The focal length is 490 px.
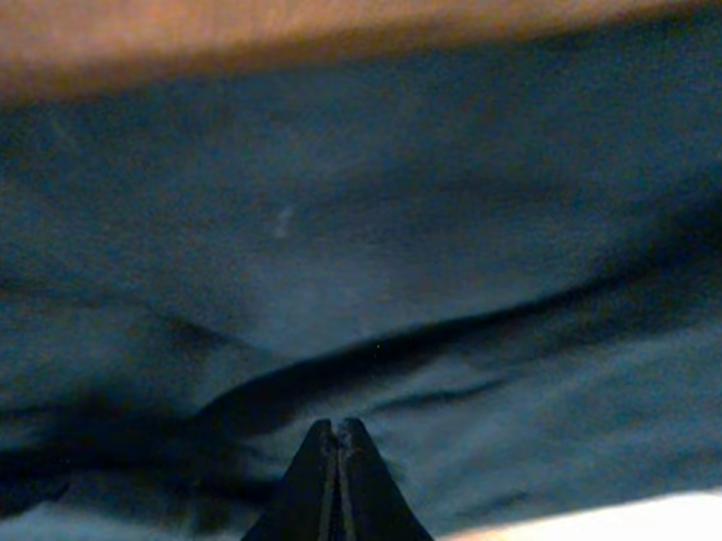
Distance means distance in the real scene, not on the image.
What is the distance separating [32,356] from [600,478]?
0.173m

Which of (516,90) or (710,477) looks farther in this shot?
(710,477)

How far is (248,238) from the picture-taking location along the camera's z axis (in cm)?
12.8

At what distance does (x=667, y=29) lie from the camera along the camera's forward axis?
12.8cm

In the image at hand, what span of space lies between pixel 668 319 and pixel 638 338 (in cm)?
1.1

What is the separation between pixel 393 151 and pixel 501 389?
0.078 m

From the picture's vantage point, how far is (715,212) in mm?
147

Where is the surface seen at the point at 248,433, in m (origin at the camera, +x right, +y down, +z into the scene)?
(-0.033, 0.047, 0.140)

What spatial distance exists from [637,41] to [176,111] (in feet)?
0.386

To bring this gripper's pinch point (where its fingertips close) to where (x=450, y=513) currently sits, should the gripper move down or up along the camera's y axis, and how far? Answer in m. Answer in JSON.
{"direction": "down", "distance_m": 0.044}

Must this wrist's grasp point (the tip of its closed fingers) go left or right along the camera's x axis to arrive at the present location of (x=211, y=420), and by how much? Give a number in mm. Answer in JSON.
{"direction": "left", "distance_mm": 39}

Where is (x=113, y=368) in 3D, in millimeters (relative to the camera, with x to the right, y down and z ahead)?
(-69, 27, 132)

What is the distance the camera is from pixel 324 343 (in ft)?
0.454

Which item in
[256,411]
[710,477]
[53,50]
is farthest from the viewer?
[710,477]

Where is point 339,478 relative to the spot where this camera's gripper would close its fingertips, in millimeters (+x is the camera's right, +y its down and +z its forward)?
(1, 1, -14)

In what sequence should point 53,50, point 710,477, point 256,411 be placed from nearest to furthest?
point 53,50
point 256,411
point 710,477

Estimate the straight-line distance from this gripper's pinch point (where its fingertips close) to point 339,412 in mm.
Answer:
47

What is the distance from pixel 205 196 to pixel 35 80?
0.153 ft

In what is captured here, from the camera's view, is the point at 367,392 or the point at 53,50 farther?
the point at 367,392

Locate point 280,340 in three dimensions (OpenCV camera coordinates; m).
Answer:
(-0.023, 0.020, 0.136)

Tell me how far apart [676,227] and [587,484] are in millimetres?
85

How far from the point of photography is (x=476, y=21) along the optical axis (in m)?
0.122

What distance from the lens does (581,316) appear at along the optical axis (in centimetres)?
14.6

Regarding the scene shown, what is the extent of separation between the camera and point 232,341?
13.4 centimetres

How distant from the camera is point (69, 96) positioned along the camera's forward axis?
113 mm

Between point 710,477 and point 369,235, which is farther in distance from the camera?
point 710,477

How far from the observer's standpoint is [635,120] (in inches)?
5.19
